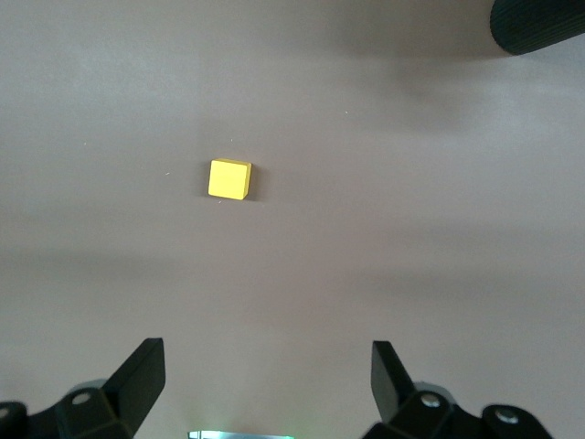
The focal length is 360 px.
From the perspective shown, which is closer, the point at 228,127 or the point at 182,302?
the point at 228,127

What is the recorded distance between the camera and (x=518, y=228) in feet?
1.81

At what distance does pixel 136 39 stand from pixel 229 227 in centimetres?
30.0

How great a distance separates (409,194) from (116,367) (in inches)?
22.98

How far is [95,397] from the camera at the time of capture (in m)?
0.11

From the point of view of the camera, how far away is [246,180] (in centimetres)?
50.7

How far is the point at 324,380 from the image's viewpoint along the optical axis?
2.039ft

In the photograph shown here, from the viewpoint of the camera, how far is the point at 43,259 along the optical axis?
0.58 metres

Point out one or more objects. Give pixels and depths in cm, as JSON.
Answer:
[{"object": "block", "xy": [229, 179], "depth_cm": 49.3}]

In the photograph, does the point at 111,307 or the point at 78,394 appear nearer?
the point at 78,394

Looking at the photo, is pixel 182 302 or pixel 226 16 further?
pixel 182 302

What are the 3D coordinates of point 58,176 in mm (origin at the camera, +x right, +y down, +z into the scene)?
(-367, -70, 545)

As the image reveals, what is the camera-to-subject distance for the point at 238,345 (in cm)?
60.9

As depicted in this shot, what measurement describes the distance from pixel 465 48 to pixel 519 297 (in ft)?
1.31

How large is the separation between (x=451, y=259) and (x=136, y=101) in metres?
0.54

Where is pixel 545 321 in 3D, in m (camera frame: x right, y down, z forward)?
(0.419, 0.168, 0.586)

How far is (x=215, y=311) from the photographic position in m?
0.59

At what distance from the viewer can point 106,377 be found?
62.9 cm
